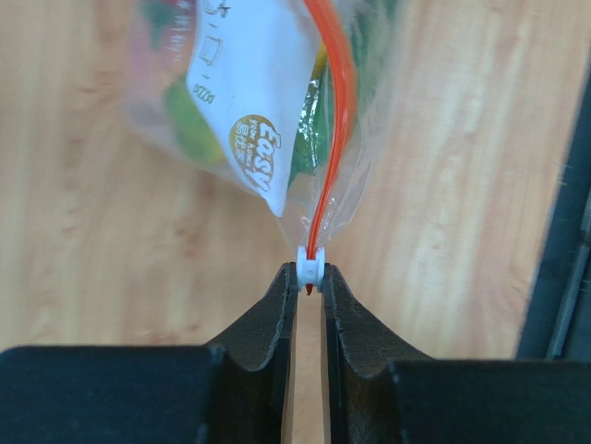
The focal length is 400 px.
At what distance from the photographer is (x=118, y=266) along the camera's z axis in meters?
0.328

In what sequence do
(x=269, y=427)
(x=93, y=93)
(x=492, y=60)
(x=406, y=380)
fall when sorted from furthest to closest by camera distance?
(x=93, y=93) → (x=492, y=60) → (x=269, y=427) → (x=406, y=380)

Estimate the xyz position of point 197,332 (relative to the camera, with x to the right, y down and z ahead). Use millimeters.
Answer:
(-80, 90, 328)

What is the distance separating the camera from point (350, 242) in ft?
1.016

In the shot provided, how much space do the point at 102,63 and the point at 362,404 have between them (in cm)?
33.8

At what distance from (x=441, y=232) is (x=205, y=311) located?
0.648ft

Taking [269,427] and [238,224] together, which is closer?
[269,427]

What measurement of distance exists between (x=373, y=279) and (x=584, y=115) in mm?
200

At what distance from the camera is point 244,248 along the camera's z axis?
318 mm

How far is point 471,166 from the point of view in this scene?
0.296 m

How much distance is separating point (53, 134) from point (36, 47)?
0.066 m

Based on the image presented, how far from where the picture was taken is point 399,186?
302 millimetres

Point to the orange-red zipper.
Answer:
(340, 123)

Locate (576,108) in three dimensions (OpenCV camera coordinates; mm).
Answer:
(209, -84, 285)

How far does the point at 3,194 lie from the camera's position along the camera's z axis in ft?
1.083

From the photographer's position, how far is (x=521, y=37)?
11.16 inches

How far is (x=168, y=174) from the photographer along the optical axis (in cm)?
31.7

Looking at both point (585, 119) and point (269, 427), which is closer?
point (269, 427)
